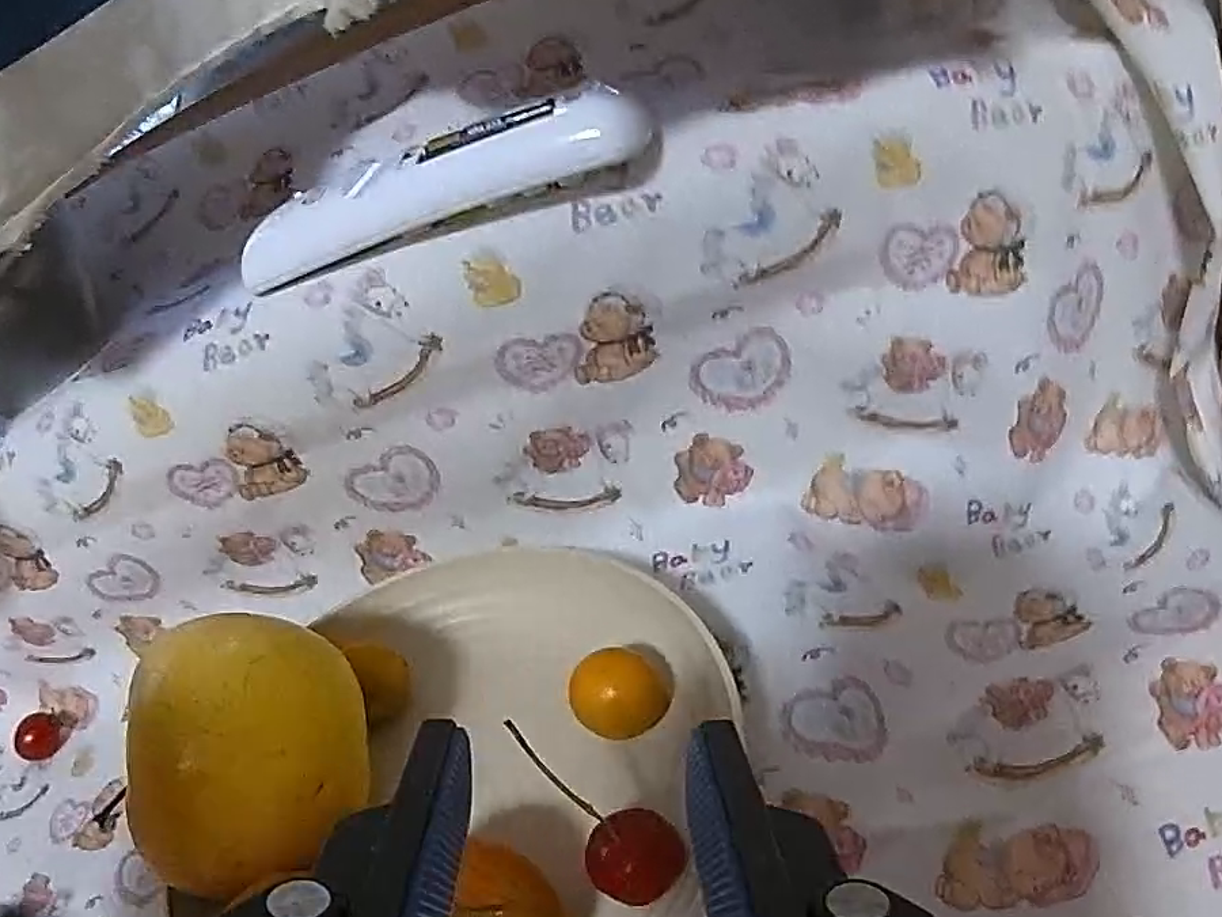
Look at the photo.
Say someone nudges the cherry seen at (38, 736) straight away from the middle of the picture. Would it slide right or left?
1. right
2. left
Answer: 2. left
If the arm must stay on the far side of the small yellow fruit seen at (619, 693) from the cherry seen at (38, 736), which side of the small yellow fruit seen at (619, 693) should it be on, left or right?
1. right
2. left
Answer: 1. right
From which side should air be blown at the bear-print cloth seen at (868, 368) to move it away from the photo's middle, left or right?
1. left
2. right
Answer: 1. left
